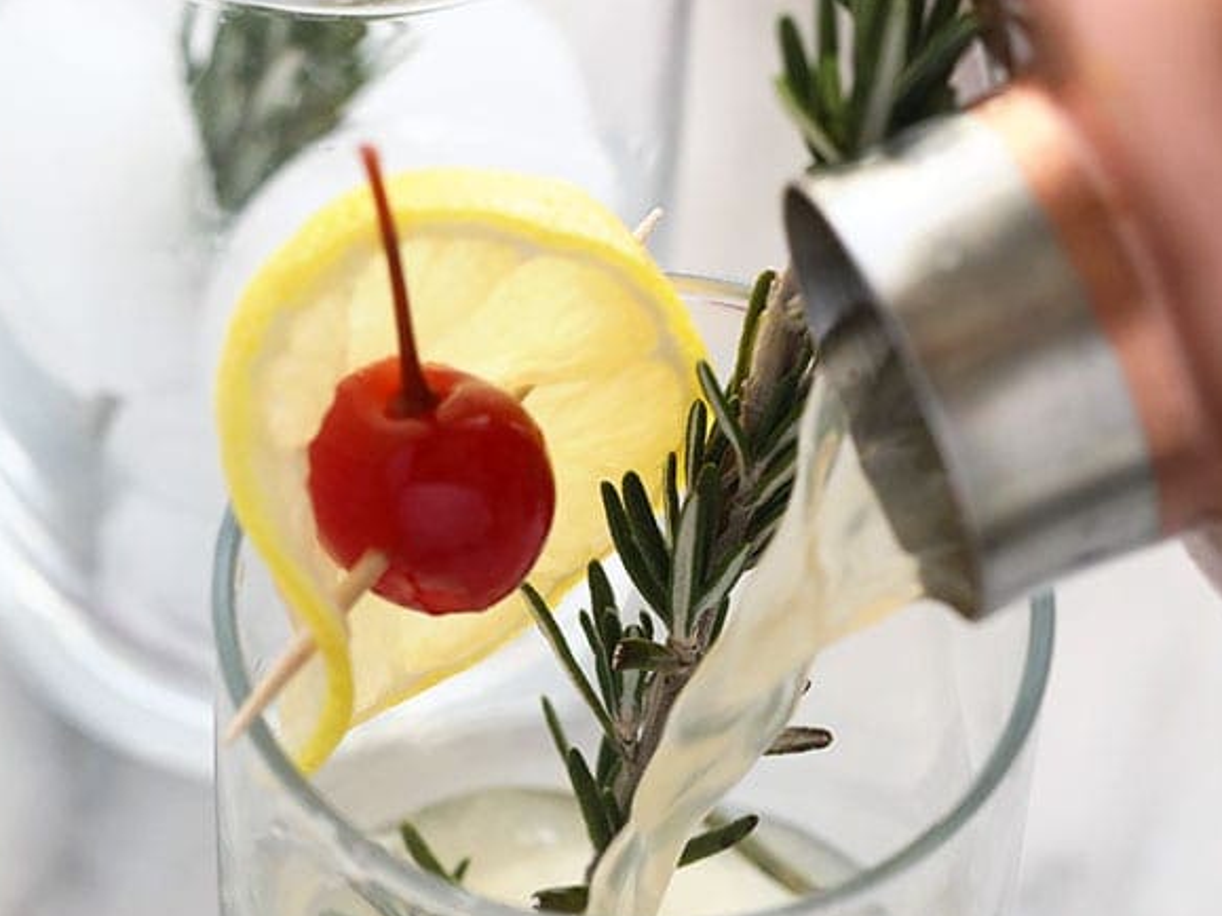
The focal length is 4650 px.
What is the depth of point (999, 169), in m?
0.34
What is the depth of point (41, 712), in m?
0.53
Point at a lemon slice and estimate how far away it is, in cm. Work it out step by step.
Position in the image: (469, 315)
Edge pixels: (283, 733), (577, 193)
Apparent size = √((577 - 283)² + (733 - 193)²) = 615 px
Physical size ≈ 5.3 cm
Depth = focal length · physical size / apparent size = 4650 · 5.3 / 615 = 40.1 cm
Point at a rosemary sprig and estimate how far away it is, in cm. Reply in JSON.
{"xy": [773, 359], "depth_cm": 39.6}
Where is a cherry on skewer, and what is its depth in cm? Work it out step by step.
Position in the image: (416, 482)
Edge pixels: (231, 739), (376, 155)
Apparent size = √((376 - 231)² + (739 - 155)²) = 602 px
Physical size ≈ 5.1 cm
Depth = focal length · physical size / apparent size = 4650 · 5.1 / 602 = 39.4 cm
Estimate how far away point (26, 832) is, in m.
0.52
